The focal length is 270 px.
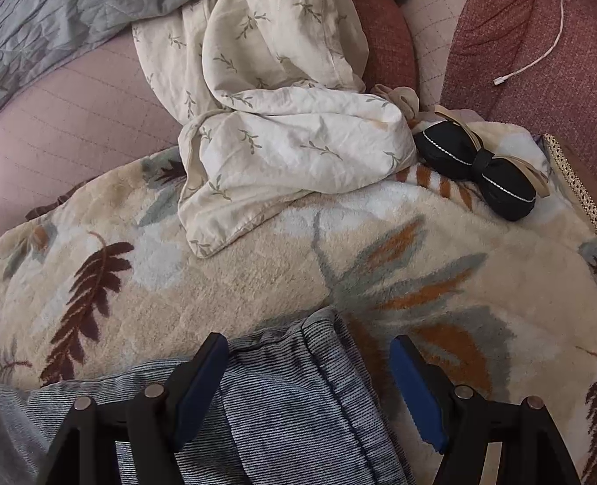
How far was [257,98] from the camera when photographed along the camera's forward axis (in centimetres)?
18.2

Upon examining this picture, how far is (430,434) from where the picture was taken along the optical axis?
0.191ft

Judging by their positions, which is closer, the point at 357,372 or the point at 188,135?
the point at 357,372

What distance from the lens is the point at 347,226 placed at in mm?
169

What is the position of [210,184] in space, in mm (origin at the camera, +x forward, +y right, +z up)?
(168, -58, 39)

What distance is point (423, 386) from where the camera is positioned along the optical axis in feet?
0.232

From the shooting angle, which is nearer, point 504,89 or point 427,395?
point 427,395

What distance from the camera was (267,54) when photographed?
0.615 feet

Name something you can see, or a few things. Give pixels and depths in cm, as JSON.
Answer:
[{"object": "blanket", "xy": [258, 284], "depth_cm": 15.1}]

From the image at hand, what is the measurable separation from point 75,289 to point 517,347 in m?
0.311

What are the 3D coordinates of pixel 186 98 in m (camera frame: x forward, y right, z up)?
(0.206, -0.101, 0.133)

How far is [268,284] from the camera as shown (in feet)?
0.494

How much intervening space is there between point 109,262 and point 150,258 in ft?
0.136

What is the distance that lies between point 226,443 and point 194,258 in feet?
0.375

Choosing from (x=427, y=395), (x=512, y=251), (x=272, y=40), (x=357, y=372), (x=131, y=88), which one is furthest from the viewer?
(x=131, y=88)

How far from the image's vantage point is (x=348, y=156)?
171mm

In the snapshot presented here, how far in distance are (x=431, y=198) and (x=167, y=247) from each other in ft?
0.623

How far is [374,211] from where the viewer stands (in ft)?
0.569
